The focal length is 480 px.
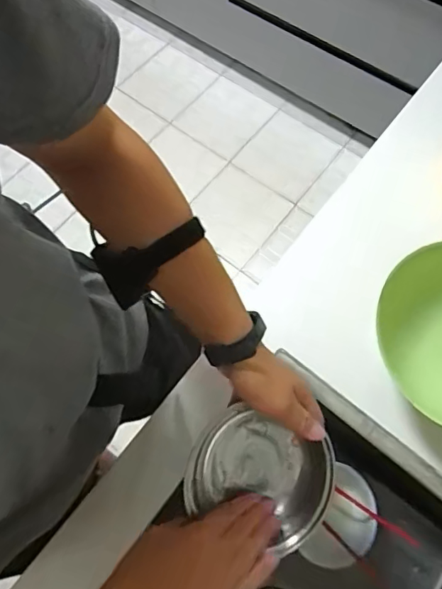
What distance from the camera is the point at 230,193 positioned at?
163.0 centimetres

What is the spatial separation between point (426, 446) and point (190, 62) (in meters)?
1.735

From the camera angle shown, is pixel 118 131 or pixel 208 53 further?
pixel 208 53

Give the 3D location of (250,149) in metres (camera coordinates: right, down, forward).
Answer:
(0.110, -0.536, 1.653)

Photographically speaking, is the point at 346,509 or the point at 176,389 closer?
the point at 176,389

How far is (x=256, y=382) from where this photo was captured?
47.5 cm

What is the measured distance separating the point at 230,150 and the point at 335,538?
4.154 ft

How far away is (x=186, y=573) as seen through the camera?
458mm

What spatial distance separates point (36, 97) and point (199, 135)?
145.2cm

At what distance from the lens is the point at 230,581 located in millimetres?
460

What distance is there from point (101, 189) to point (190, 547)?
324mm

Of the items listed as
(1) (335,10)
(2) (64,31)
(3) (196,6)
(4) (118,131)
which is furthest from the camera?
(3) (196,6)

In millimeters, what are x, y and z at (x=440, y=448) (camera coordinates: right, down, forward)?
(274, 182, 599)

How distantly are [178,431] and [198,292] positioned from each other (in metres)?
0.281

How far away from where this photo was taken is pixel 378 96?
133.3 centimetres

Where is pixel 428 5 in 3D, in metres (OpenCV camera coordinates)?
(0.472, -0.664, 0.928)

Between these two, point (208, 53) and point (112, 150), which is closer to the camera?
point (112, 150)

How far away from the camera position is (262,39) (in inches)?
57.51

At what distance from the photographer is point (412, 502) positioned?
773 millimetres

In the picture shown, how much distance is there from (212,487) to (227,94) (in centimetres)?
150.0

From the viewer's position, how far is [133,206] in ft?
1.442

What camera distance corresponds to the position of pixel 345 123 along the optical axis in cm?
162.8

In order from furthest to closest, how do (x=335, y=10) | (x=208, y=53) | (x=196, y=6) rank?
(x=208, y=53) > (x=196, y=6) > (x=335, y=10)
